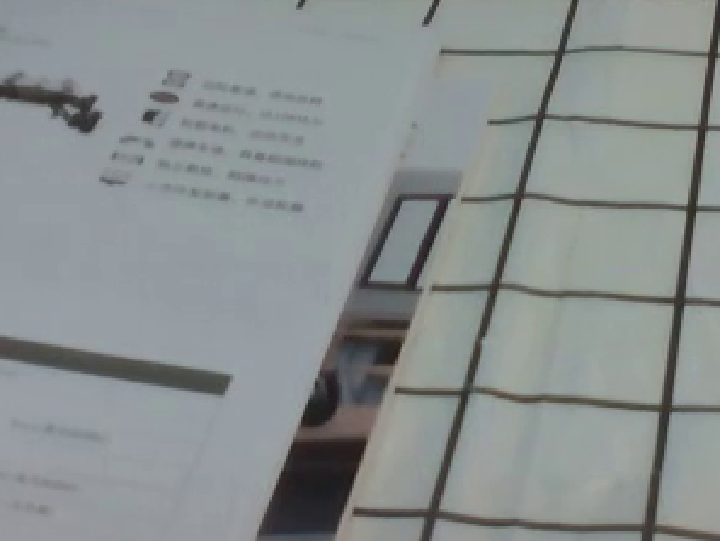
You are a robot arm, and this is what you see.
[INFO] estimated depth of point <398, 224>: 414 millimeters
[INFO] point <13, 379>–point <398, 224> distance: 116 millimeters
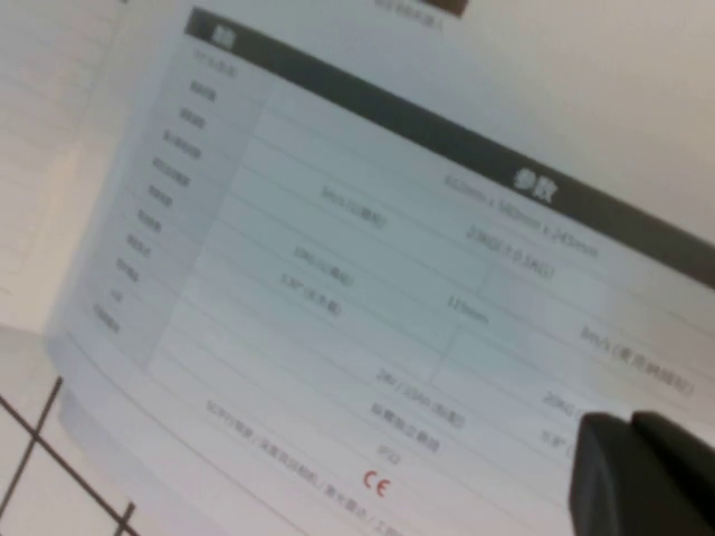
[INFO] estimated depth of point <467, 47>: 155 millimeters
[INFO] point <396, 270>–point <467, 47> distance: 54 millimeters
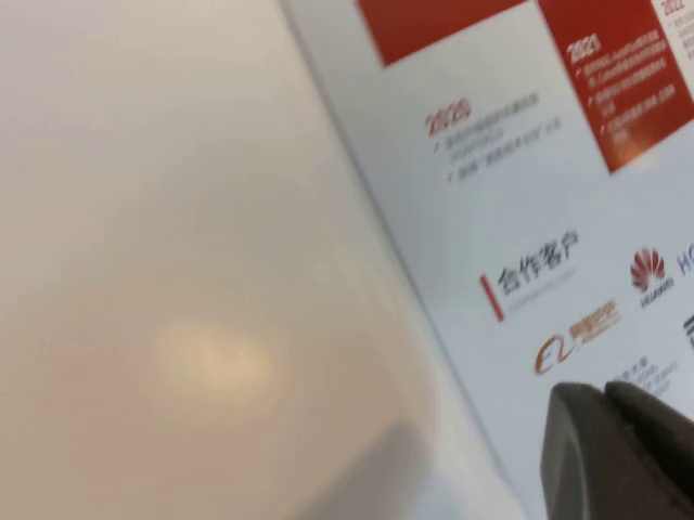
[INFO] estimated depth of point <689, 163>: 206 millimeters
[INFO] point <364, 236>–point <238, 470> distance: 63 millimeters
